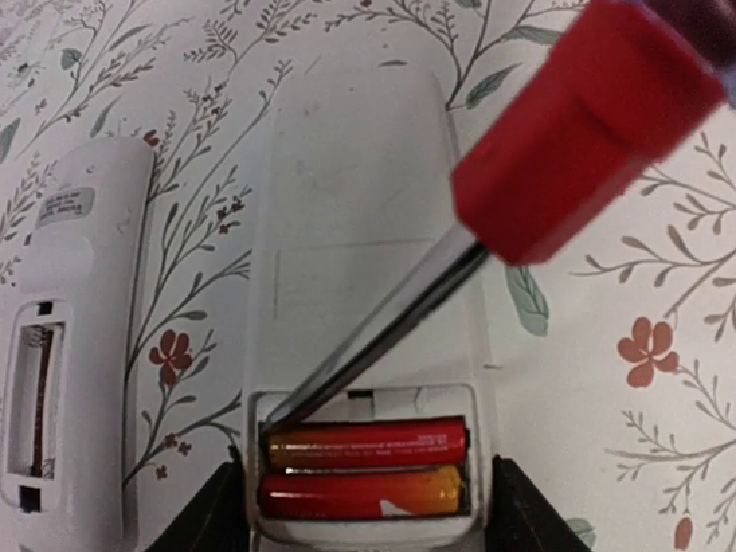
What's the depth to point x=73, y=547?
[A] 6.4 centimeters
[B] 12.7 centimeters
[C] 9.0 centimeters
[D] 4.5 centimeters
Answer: C
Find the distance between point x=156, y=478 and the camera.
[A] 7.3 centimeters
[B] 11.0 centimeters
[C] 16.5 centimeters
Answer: B
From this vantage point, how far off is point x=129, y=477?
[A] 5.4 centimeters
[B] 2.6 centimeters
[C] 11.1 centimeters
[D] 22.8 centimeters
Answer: C
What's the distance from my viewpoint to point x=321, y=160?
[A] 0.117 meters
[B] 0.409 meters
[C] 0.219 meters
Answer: A
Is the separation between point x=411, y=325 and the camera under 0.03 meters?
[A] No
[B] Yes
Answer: A
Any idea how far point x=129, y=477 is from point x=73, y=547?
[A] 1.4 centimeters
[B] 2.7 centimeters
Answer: B
